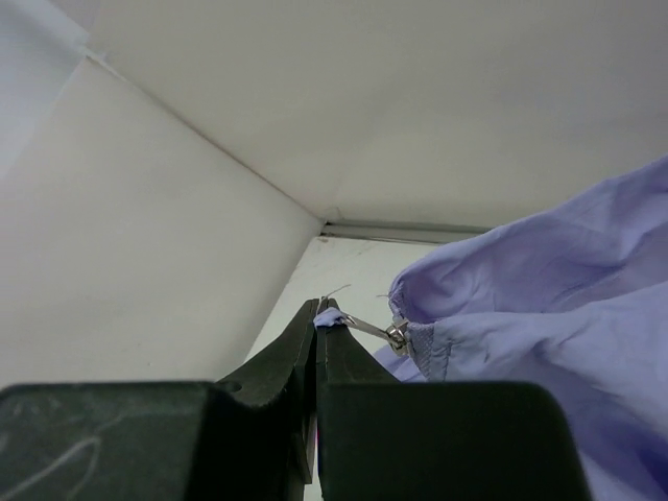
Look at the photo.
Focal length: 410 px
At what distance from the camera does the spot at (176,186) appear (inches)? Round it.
roughly 32 in
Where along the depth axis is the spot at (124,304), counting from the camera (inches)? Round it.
roughly 31 in
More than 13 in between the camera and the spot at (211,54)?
yes
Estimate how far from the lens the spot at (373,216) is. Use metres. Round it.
roughly 0.80 m
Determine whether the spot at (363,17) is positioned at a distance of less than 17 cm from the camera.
no
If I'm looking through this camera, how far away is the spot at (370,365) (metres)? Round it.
roughly 0.09 m
